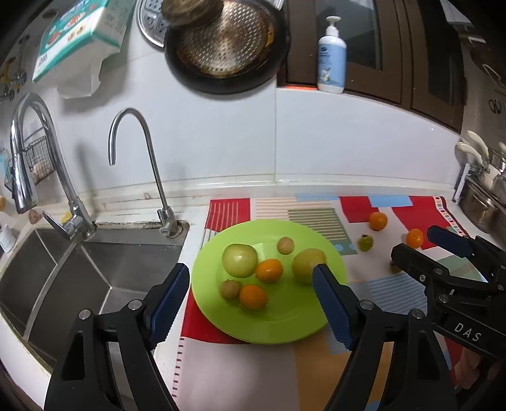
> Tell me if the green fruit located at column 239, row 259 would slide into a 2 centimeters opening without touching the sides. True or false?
False.
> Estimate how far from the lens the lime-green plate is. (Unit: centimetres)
About 21.6 centimeters.
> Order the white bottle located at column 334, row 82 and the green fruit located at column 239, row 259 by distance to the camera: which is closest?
The green fruit.
